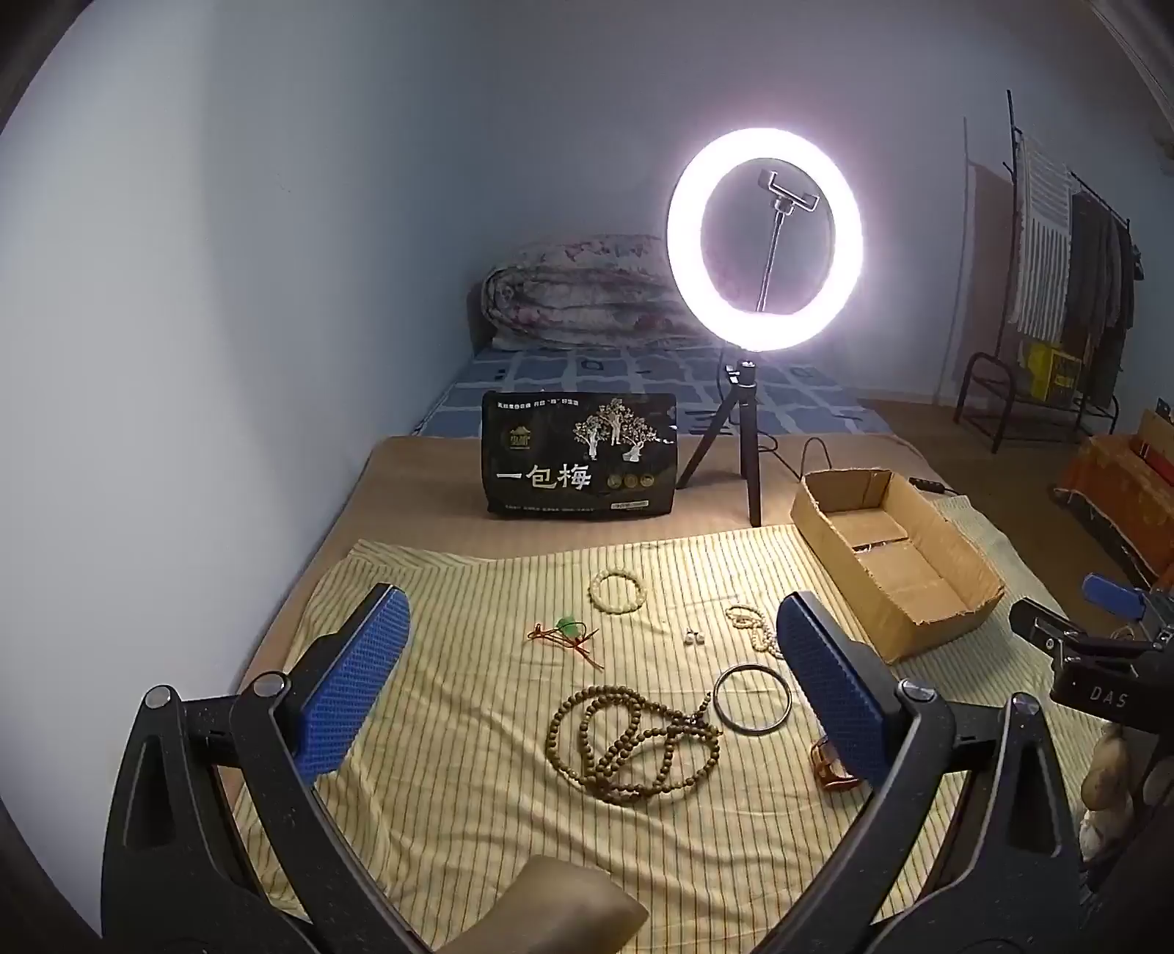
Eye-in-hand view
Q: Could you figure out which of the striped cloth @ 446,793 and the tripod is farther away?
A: the tripod
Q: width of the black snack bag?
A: 15.0 centimeters
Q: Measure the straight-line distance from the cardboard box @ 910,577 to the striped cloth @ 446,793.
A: 51.9 centimeters
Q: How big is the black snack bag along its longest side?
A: 23.4 centimeters
